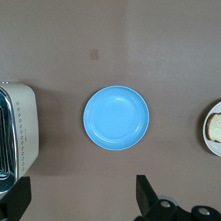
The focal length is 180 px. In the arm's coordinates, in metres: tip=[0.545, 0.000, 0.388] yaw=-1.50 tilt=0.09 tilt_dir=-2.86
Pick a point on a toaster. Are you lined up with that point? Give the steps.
Toaster: at (23, 133)
Where the gripper would land: (90, 111)
Error right in the picture: about -0.156 m
Error up in the picture: about -0.029 m
Picture right, in the arm's axes = (cos(yaw), sin(yaw)) = (cos(-1.50), sin(-1.50)) = (0.071, -0.997)
Picture up, in the arm's axes = (-sin(yaw), cos(yaw)) = (0.997, 0.071)
Move = error right * picture right + error up * picture up = -0.156 * (0.071, -0.997) + (-0.029) * (0.997, 0.071) = (-0.040, 0.153) m
Goal = tip + move = (0.545, 0.000) + (-0.040, 0.153) = (0.505, 0.153) m
Distance to move = sqrt((-0.040)^2 + 0.153^2) = 0.158 m
Lined up (within 0.02 m)? 0.158 >= 0.02, so no
